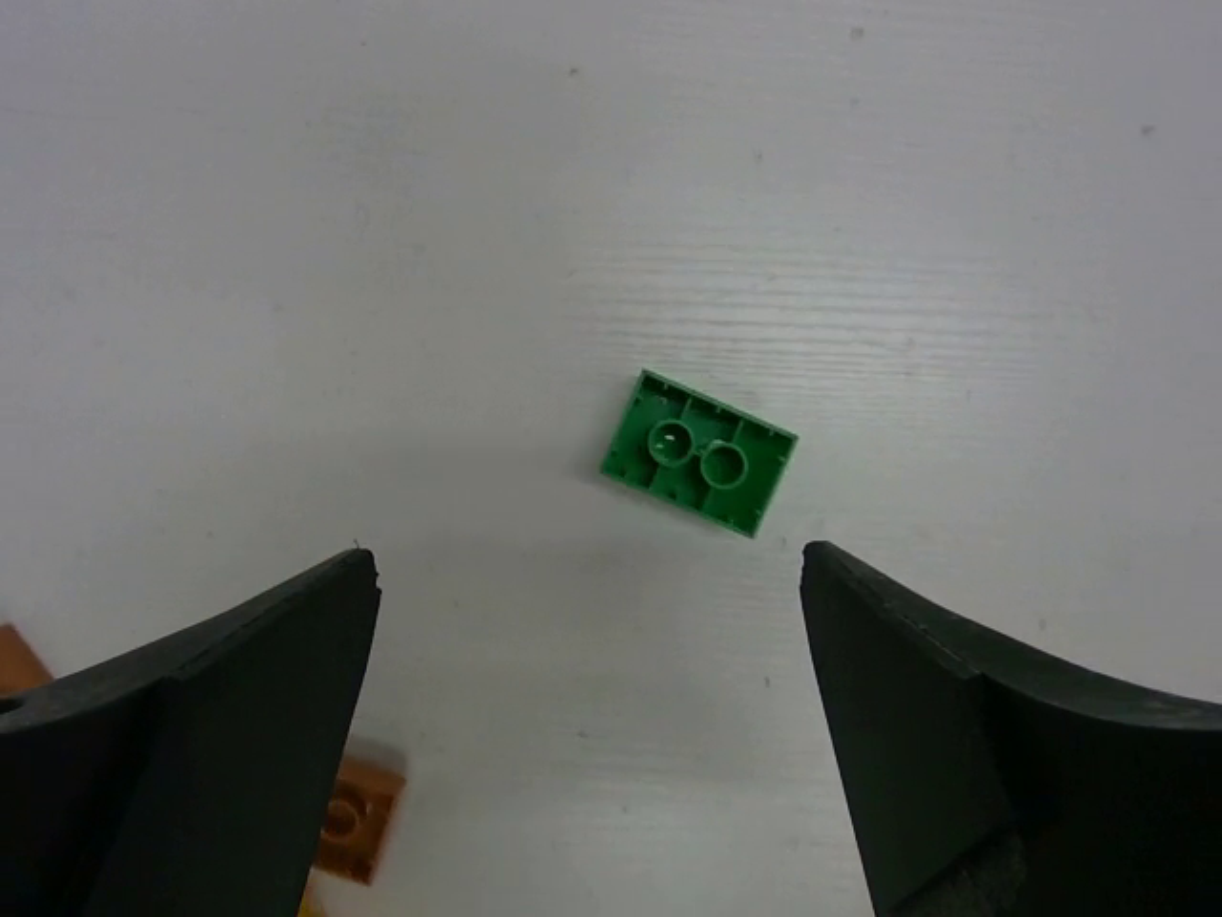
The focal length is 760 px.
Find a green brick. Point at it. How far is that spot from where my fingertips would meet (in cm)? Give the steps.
Where the fingertips would meet: pixel (588, 561), depth ≈ 14.9 cm
Green brick: pixel (684, 447), depth ≈ 21.6 cm
Forward = object depth − fingertip depth = 21.6 − 14.9 = 6.7 cm
Right of the fingertips ≈ 2.5 cm
Down from the fingertips ≈ -2.4 cm
Distance = √(forward² + right² + down²) = √(6.7² + 2.5² + (-2.4)²) = 7.5 cm
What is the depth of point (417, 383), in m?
0.233
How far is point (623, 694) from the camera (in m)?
0.237
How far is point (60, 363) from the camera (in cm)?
23.5
